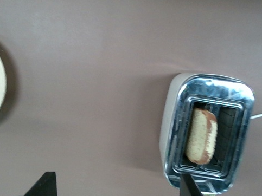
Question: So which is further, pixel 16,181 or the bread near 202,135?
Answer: pixel 16,181

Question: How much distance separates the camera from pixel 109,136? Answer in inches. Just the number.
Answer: 24.4

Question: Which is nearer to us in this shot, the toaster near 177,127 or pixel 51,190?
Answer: pixel 51,190

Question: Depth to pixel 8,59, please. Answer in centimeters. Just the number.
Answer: 61.1

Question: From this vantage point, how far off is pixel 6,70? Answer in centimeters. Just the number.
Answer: 61.6

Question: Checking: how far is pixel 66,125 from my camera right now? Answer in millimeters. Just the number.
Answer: 626

